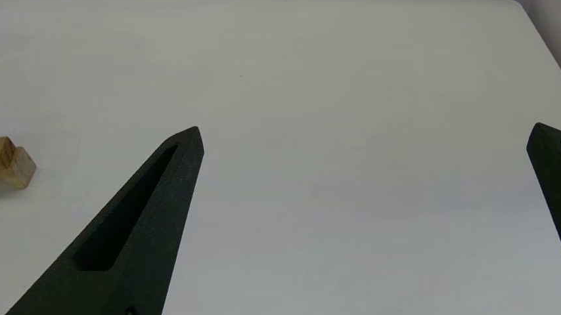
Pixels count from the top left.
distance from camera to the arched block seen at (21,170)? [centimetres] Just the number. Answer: 39.8
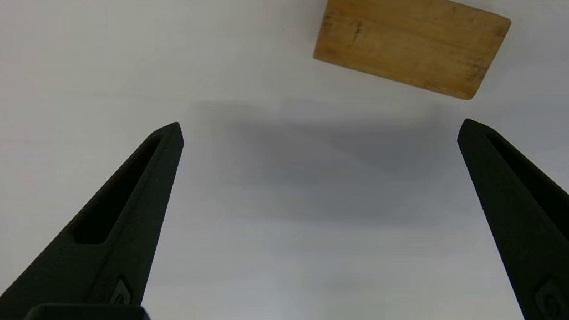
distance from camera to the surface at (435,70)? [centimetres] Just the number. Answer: 13.7
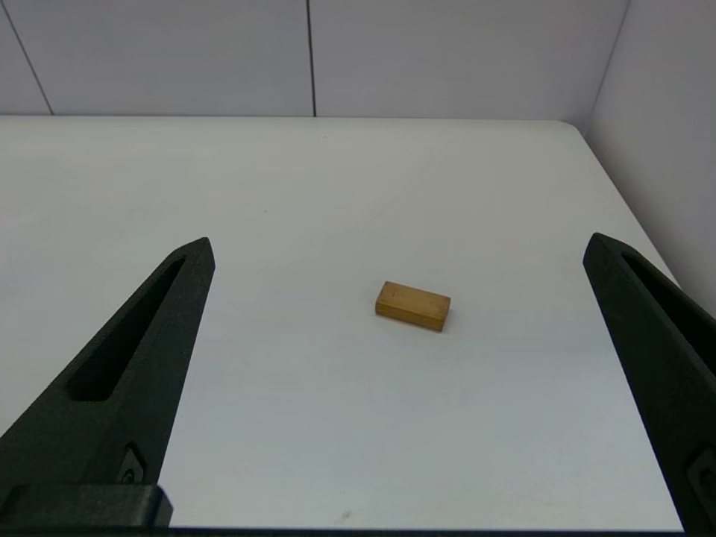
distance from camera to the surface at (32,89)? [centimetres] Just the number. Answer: 65.2
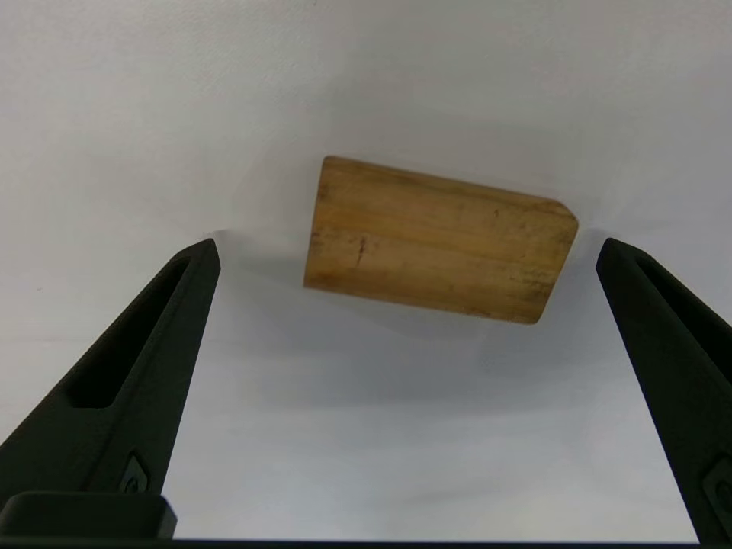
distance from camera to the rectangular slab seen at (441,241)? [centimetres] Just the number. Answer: 12.4
